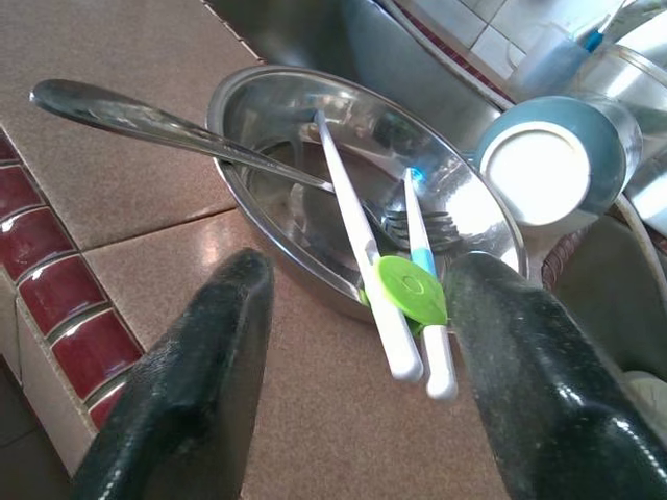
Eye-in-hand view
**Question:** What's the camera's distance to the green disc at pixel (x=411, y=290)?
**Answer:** roughly 11.9 cm

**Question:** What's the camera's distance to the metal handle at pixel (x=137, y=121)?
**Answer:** roughly 11.3 cm

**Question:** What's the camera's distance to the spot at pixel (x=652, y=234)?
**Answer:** roughly 41.4 cm

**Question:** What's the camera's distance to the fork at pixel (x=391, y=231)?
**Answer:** roughly 19.4 cm

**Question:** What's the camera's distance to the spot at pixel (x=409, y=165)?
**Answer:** roughly 21.6 cm

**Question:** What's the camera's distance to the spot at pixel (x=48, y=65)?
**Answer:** roughly 16.4 cm

